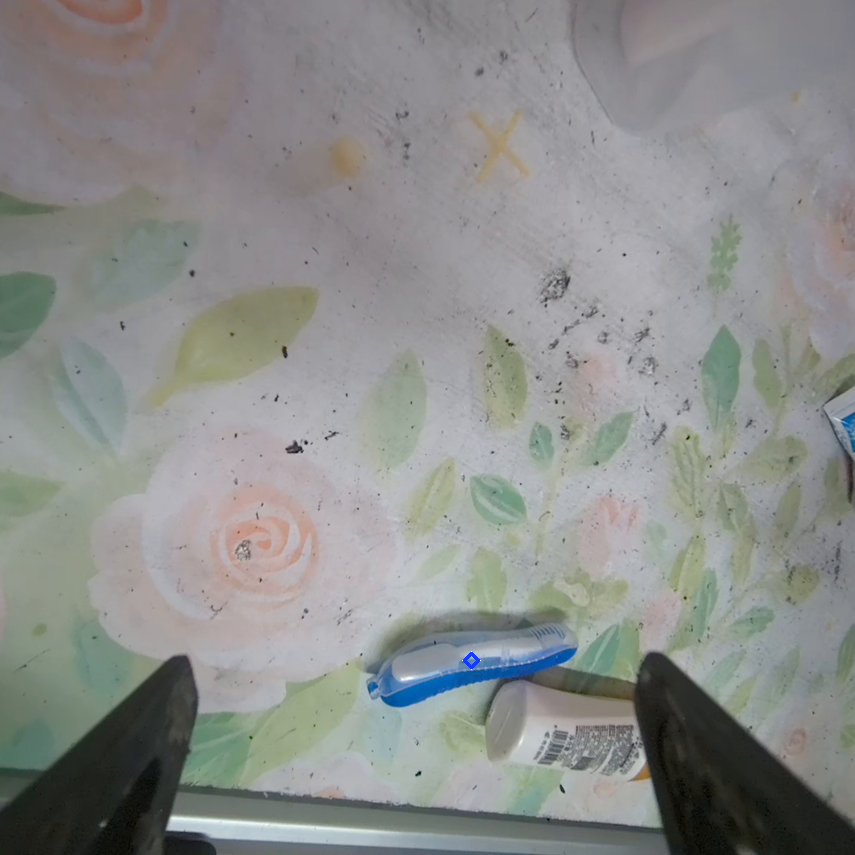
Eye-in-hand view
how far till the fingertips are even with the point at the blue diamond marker 3.4 inches
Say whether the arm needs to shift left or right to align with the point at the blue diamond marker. Right
